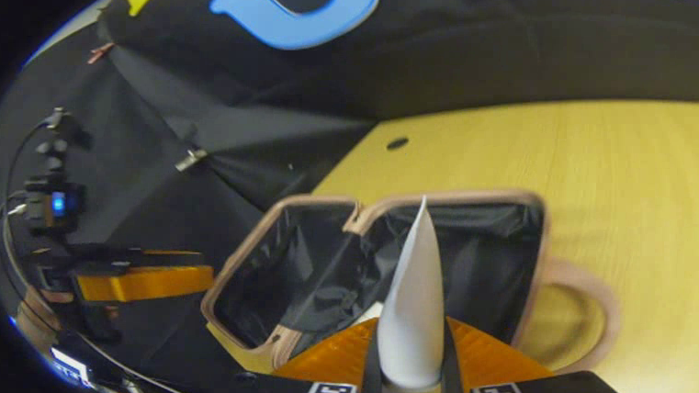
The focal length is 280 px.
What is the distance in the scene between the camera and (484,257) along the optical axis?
0.823 ft

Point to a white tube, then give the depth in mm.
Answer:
(412, 306), 103 mm

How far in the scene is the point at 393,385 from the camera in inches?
3.33

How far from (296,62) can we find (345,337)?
1.942 feet

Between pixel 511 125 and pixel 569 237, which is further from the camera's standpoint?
pixel 511 125

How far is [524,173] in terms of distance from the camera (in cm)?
33.5

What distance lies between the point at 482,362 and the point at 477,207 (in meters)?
0.21

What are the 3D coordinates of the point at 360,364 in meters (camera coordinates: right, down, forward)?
(0.001, 0.073, 0.089)

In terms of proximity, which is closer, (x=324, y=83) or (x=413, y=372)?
(x=413, y=372)

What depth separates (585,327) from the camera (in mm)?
147

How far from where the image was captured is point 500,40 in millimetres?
347

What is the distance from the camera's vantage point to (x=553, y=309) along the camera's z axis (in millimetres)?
182

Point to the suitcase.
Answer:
(377, 278)

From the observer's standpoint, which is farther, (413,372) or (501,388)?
(413,372)

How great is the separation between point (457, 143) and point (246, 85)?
0.49 m

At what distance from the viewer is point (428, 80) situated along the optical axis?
0.51 metres

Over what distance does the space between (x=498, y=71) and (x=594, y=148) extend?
0.799ft

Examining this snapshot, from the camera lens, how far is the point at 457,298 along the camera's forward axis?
0.24m

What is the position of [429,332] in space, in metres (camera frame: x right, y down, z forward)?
(0.030, 0.062, 0.095)
